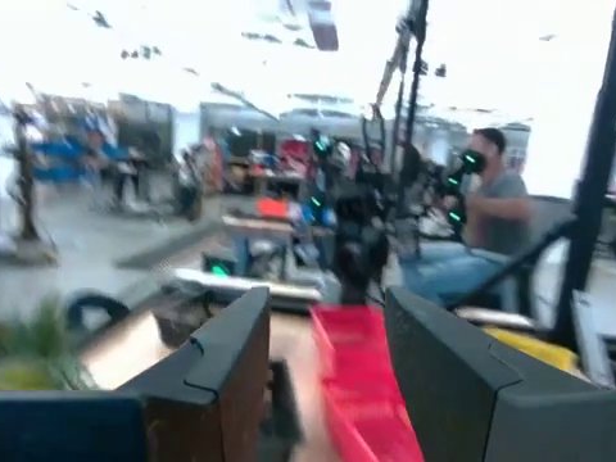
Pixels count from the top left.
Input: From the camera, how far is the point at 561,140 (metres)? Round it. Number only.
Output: 3.01
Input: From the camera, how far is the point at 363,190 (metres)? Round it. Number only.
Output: 0.59
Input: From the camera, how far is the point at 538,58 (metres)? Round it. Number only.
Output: 3.04
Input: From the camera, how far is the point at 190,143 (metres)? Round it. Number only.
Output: 4.22
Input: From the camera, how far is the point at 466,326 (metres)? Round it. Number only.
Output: 0.08
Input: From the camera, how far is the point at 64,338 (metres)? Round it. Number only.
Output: 0.41
